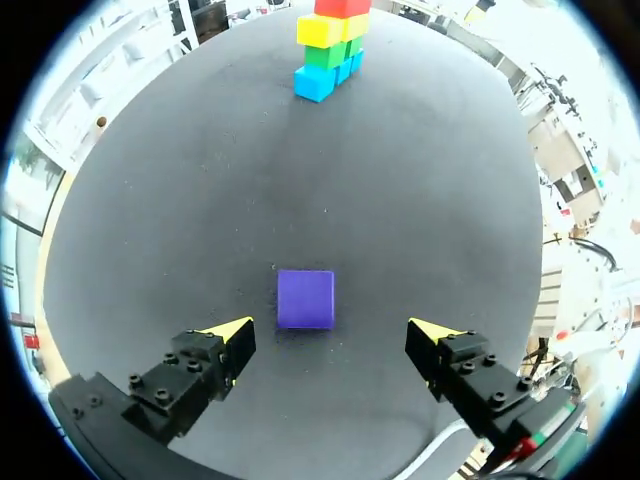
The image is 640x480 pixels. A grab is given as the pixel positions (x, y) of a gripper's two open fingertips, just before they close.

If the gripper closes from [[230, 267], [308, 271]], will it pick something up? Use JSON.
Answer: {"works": false, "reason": "finger_hits_object"}

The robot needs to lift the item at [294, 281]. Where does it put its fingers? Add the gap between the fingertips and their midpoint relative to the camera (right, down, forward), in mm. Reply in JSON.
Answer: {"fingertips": [[264, 298], [346, 299]], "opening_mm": 52, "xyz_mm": [-15, 34, 127]}

